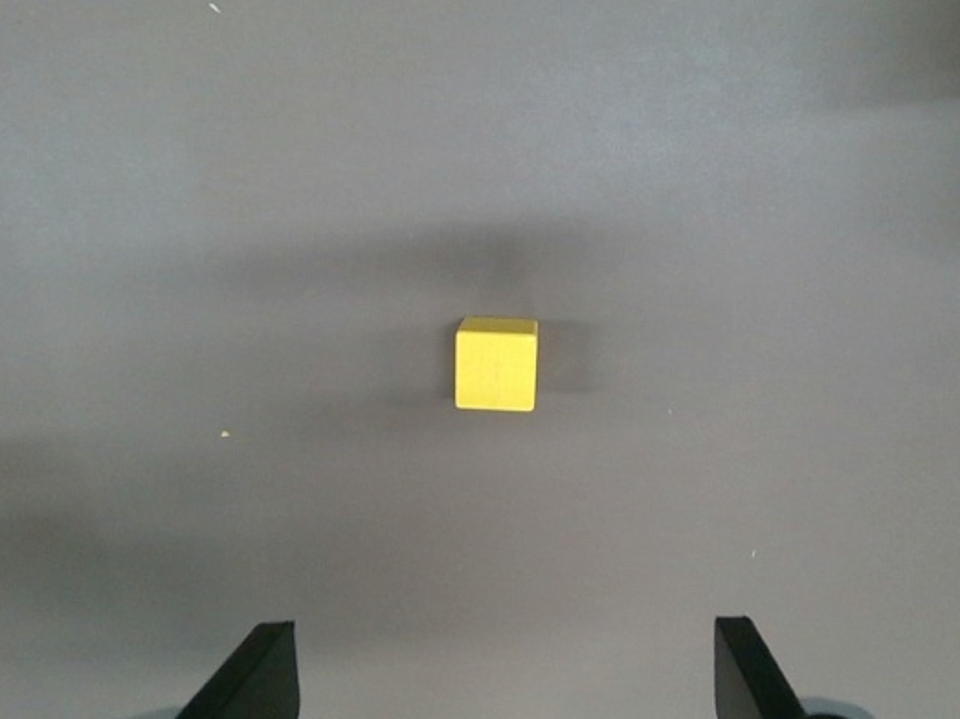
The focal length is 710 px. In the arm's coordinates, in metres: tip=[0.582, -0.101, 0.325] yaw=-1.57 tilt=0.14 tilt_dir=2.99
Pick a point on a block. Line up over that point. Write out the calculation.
Block: pixel (496, 364)
Going straight down, the gripper lands at: (541, 341)
Gap right in the image: about -0.027 m
Gap up in the image: about -0.004 m
Image right, in the arm's axes = (cos(yaw), sin(yaw)) = (cos(-1.57), sin(-1.57)) = (0.001, -1.000)
Image up, in the arm's axes = (-sin(yaw), cos(yaw)) = (1.000, 0.001)
Move = gap right * image right + gap up * image up = -0.027 * (0.001, -1.000) + (-0.004) * (1.000, 0.001) = (-0.004, 0.027) m
Goal = tip + move = (0.582, -0.101) + (-0.004, 0.027) = (0.578, -0.074) m
Distance to move = sqrt((-0.004)^2 + 0.027^2) = 0.027 m
Lined up already (within 0.02 m)? 0.027 >= 0.02, so no
